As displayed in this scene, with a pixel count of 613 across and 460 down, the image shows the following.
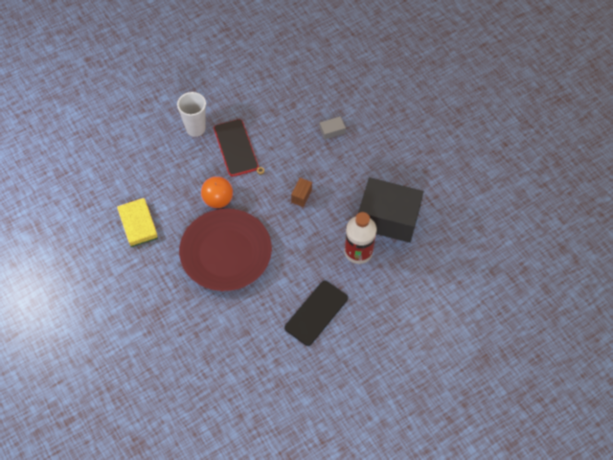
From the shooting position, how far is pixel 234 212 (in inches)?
84.67

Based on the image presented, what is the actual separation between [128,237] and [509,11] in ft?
3.785

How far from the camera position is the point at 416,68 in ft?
7.794

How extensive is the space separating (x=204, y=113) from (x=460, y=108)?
62.7cm

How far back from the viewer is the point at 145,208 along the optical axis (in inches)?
84.55

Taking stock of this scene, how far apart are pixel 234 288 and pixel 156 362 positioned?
0.229 m

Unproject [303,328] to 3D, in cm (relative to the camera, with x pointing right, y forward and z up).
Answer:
(-0.7, 203.1, -21.2)

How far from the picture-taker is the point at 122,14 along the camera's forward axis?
8.040 feet

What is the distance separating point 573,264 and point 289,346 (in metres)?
0.665

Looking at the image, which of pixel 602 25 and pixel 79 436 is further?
pixel 602 25

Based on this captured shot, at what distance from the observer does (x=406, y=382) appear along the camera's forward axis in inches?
78.06

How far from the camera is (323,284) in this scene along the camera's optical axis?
81.91 inches

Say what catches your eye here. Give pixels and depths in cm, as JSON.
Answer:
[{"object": "bottle", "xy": [360, 239], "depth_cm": 201.8}, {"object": "phone", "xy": [236, 148], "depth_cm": 224.8}]

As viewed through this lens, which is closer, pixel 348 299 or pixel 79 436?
pixel 79 436

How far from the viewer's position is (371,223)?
6.627ft

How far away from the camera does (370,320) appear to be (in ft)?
6.723

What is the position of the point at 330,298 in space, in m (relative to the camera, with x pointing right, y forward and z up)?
(0.054, 2.064, -0.150)

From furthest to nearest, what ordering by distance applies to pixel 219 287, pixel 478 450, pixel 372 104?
pixel 372 104 > pixel 219 287 > pixel 478 450
